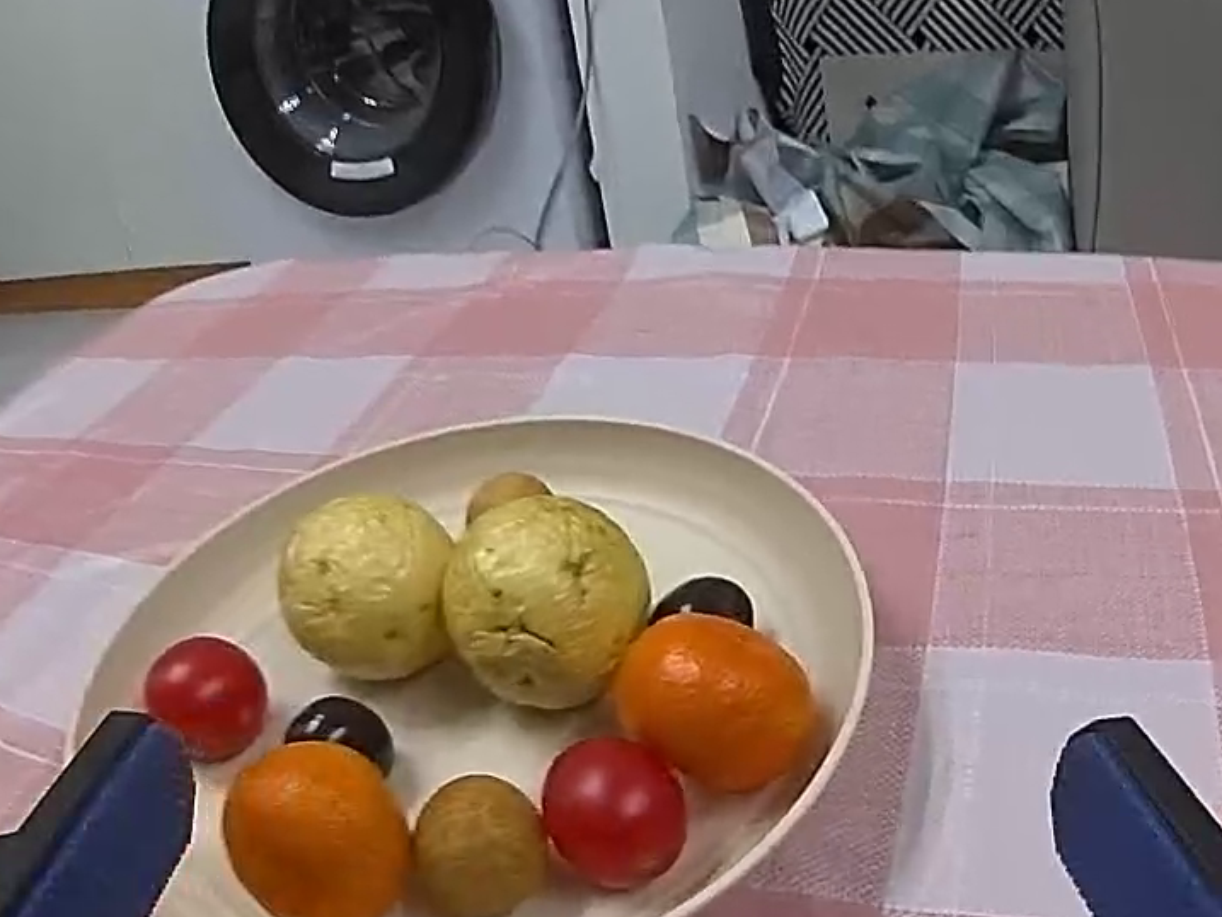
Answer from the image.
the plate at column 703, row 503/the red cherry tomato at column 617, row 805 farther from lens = plate
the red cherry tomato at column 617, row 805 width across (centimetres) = 2.7
